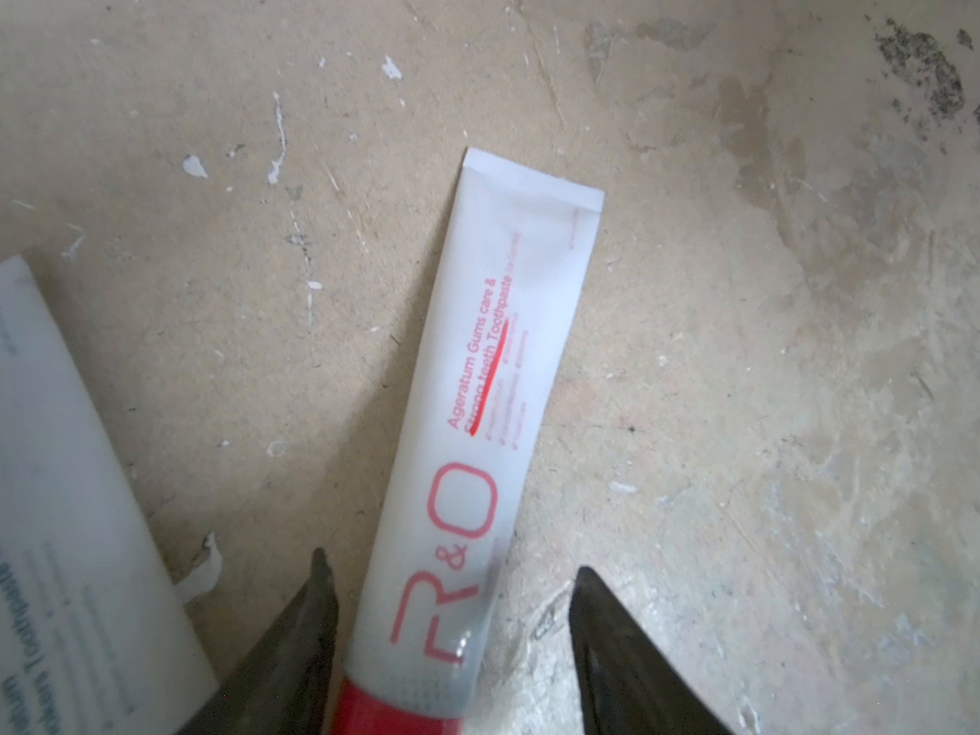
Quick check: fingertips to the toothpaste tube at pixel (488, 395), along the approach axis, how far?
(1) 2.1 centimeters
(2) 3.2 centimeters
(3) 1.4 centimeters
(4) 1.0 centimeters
(2)
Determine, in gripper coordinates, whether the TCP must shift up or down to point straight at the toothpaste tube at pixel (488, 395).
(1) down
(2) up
(2)
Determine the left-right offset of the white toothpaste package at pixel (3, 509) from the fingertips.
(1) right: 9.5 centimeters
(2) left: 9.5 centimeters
(2)
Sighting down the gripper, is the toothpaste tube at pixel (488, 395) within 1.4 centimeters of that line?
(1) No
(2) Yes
(1)
